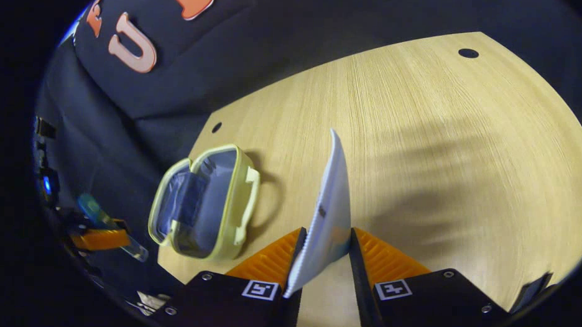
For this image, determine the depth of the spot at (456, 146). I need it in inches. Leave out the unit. 8.8
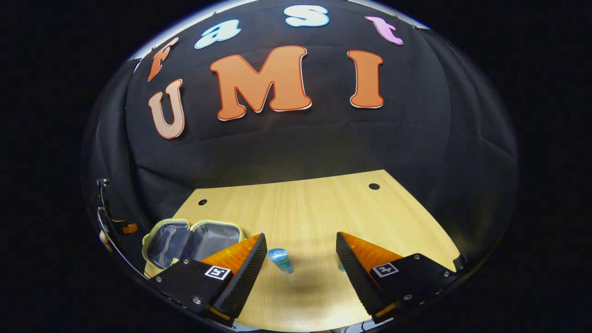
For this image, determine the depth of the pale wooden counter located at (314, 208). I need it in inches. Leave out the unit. 21.3
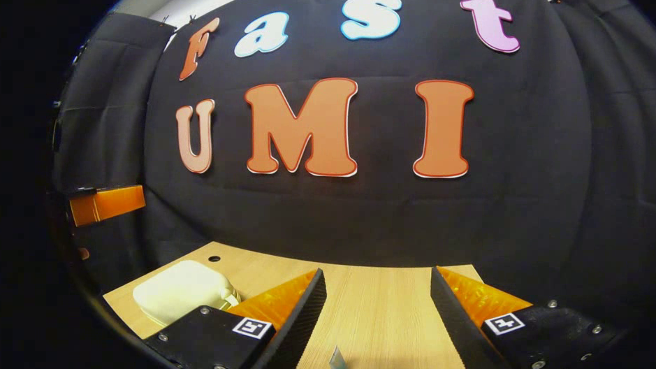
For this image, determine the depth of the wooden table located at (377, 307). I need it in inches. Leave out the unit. 19.7
